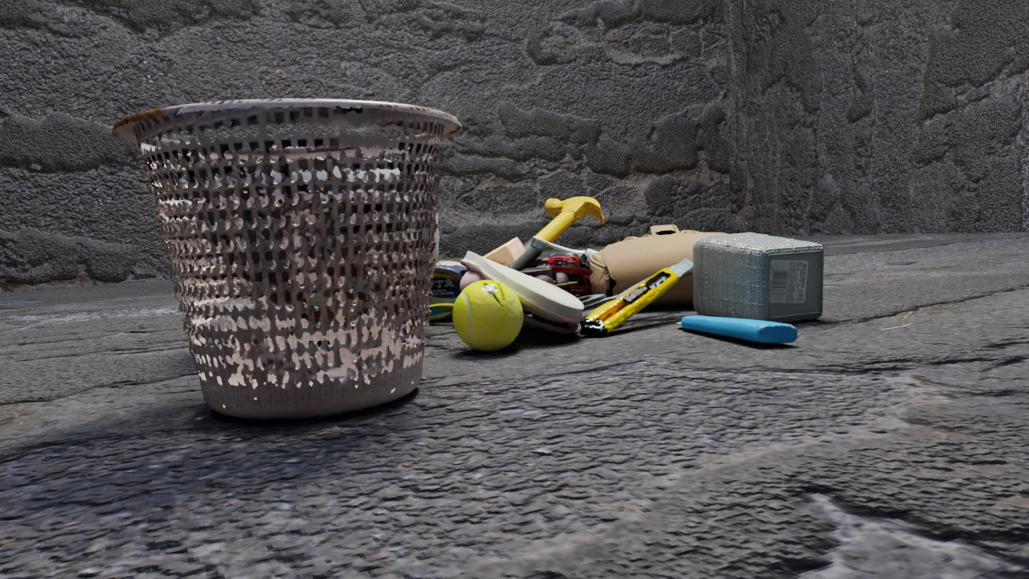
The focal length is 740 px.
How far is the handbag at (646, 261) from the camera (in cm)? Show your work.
Edges: (592, 290), (722, 234)
Real size parallel to the image plane ≈ 18.3 cm
Size in pixels = √((722 - 592)² + (290 - 234)²) = 142 px
Distance = focal length × real size / size in pixels = 740 × 18.3 / 142 = 95.4 cm
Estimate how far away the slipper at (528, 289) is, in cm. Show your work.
Edges: (460, 261), (583, 312)
Real size parallel to the image plane ≈ 14.8 cm
Size in pixels = √((583 - 460)² + (312 - 261)²) = 133 px
Distance = focal length × real size / size in pixels = 740 × 14.8 / 133 = 82.3 cm
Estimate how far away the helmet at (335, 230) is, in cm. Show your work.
Edges: (249, 239), (438, 239)
Real size parallel to the image plane ≈ 20.0 cm
Size in pixels = 438 - 249 = 189 px
Distance = focal length × real size / size in pixels = 740 × 20.0 / 189 = 78.3 cm
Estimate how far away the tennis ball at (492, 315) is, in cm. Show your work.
Edges: (488, 279), (488, 351)
Real size parallel to the image plane ≈ 6.6 cm
Size in pixels = 351 - 279 = 72 px
Distance = focal length × real size / size in pixels = 740 × 6.6 / 72 = 67.8 cm
